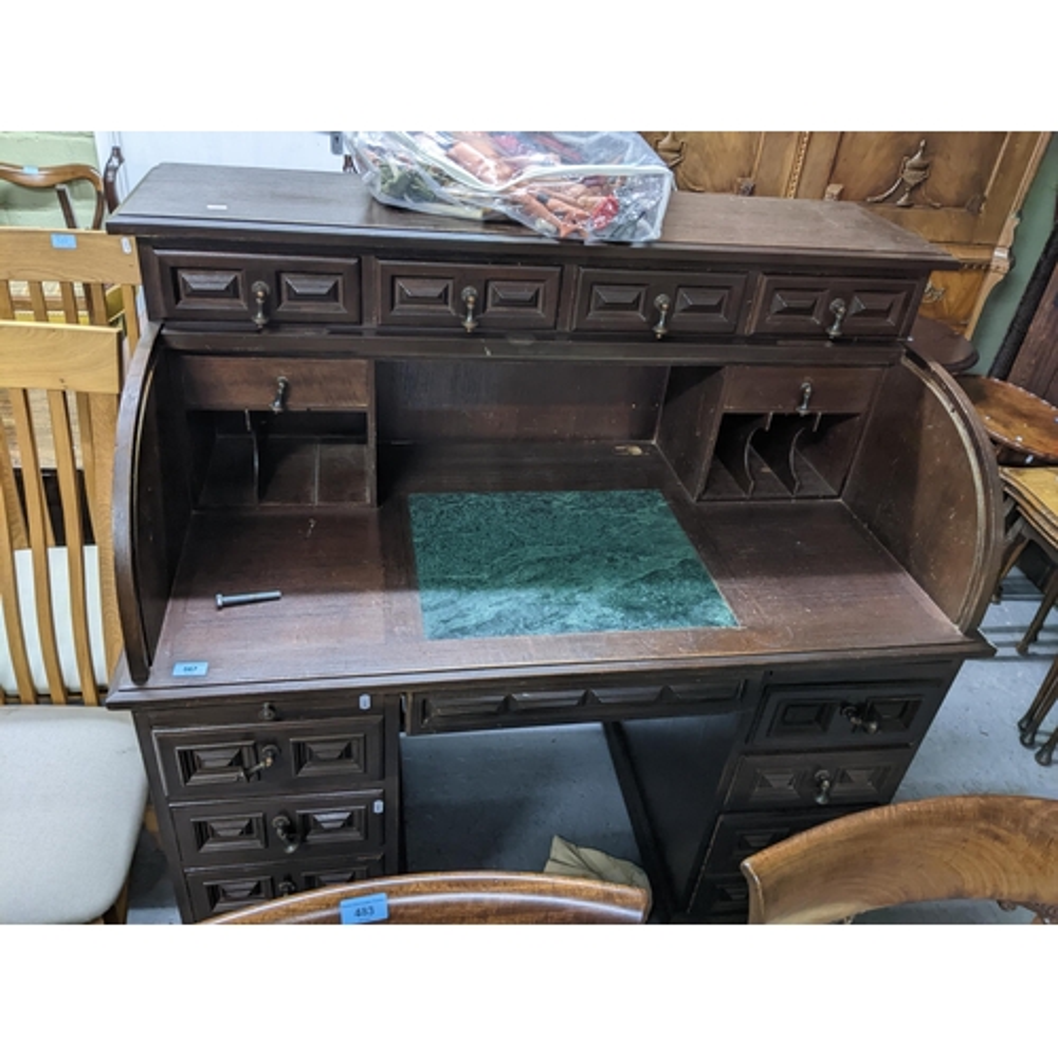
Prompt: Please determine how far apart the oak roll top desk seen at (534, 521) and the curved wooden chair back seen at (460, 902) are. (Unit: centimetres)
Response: 81.1 cm

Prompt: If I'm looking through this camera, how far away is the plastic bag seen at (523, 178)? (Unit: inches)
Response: Somewhere near 66.3 in.

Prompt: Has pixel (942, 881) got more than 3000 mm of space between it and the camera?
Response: No.

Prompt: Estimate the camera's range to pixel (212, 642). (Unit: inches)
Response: 66.5 in, roughly.

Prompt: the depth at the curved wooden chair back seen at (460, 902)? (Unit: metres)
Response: That's 1.294 m.

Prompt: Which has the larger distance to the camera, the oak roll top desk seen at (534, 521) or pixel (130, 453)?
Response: The oak roll top desk seen at (534, 521) is the more distant one.

